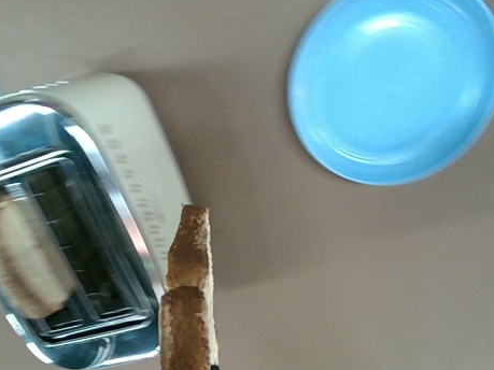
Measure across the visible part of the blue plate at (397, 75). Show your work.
Real span: about 20.3 cm
Edges: (326, 7), (468, 148)
Span in pixels = sqrt((468 - 326)^2 + (148 - 7)^2) = 200 px
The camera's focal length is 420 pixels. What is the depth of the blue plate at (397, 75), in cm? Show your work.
Distance = focal length * real span / span in pixels = 420 * 20.3 / 200 = 42.6 cm
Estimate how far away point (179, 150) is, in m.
0.481
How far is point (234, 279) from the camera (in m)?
0.549
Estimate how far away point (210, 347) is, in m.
0.146
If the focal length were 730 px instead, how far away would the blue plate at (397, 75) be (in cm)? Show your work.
Distance = focal length * real span / span in pixels = 730 * 20.3 / 200 = 74.1 cm
